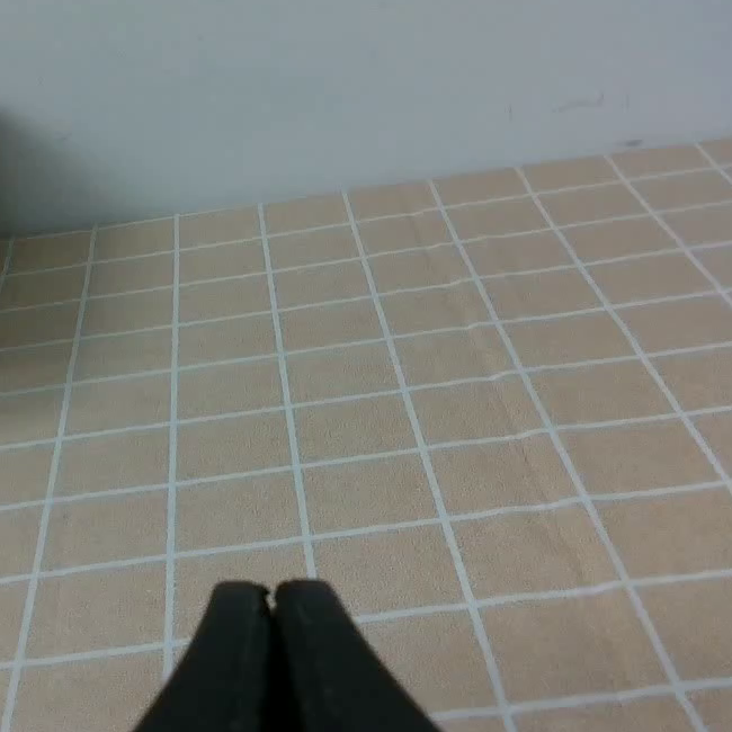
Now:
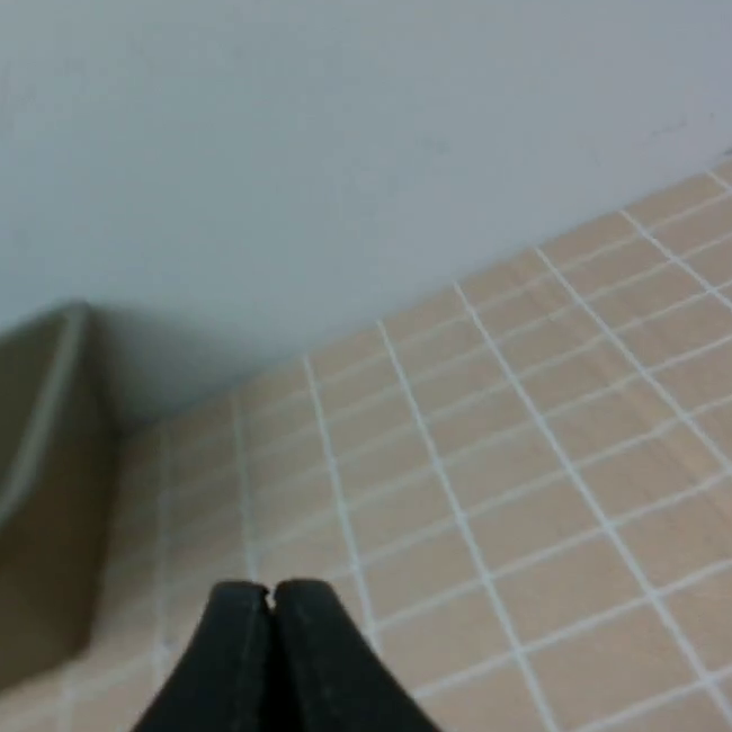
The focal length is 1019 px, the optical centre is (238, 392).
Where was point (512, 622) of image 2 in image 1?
[307, 512]
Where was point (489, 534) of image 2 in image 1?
[308, 428]
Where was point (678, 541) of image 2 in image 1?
[482, 477]
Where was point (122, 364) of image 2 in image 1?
out of view
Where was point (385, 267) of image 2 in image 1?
[281, 151]
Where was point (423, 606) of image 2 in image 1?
[226, 478]
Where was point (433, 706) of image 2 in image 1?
[208, 571]
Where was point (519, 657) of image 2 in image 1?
[304, 545]
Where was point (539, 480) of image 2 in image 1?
[370, 391]
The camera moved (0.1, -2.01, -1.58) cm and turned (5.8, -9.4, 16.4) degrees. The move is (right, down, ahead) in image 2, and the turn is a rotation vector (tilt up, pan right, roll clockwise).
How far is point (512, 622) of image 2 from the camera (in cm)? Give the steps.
In image 1: (307, 512)
Lens distortion: small
Corrected for the turn = (307, 512) rotated by (-5.8, 9.4, -16.4) degrees = (527, 572)
Parallax in y = 572 - 622 = -50 px
Pixels from centre = 572 - 392 = 180 px
Depth = (focal length · move down - pixels from centre · move ahead) / parallax = (1019 · (-2.01) - 180 · (-1.58)) / (-50) = (-2048.19 - (-284.4)) / (-50) = -1763.79 / (-50) = 35.3 cm
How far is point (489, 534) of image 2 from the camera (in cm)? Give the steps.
In image 1: (308, 428)
Lens distortion: small
Corrected for the turn = (308, 428) rotated by (-5.8, 9.4, -16.4) degrees = (501, 487)
Parallax in y = 487 - 534 = -47 px
Pixels from centre = 487 - 392 = 95 px
Depth = (focal length · move down - pixels from centre · move ahead) / parallax = (1019 · (-2.01) - 95 · (-1.58)) / (-47) = (-2048.19 - (-150.1)) / (-47) = -1898.09 / (-47) = 40.4 cm
